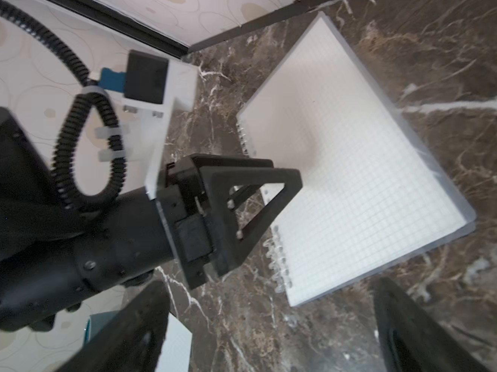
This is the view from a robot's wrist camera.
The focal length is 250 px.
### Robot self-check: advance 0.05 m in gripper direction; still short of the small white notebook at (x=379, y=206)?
yep

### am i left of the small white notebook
yep

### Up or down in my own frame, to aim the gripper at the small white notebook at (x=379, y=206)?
down

